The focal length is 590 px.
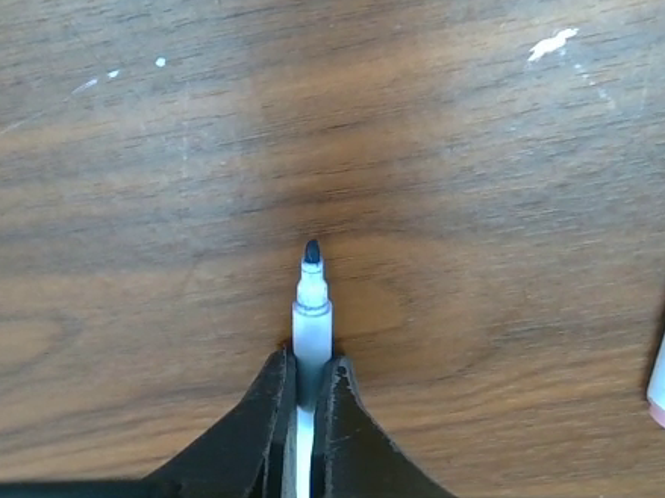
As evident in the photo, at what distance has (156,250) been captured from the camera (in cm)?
13.5

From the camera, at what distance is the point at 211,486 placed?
7.1cm

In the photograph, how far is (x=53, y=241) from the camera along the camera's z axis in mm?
134

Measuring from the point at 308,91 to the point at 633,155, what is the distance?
0.067 metres

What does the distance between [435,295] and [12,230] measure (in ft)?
0.319

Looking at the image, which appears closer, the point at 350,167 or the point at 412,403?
the point at 350,167

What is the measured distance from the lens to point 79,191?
12.8 centimetres

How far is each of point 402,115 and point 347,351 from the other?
6.1cm

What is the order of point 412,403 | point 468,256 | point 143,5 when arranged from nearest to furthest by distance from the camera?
point 143,5 < point 468,256 < point 412,403

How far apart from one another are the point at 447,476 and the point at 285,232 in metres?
0.090

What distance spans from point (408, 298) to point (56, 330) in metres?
0.088

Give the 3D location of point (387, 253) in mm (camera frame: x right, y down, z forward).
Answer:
(12, 1, 132)

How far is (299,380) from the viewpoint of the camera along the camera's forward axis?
0.395 feet

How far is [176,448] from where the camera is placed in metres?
0.167

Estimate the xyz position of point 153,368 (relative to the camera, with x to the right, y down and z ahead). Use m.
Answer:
(-0.046, 0.031, 0.152)

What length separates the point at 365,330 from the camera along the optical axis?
143 mm

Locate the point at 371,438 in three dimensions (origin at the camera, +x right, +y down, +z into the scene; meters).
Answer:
(0.006, 0.029, 0.090)

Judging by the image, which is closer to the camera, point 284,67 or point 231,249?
point 284,67

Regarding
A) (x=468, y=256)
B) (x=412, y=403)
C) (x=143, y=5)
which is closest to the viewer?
(x=143, y=5)

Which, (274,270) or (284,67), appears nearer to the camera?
(284,67)

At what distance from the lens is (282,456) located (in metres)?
0.085

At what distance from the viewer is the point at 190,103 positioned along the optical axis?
0.118 m

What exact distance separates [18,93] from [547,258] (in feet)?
0.379
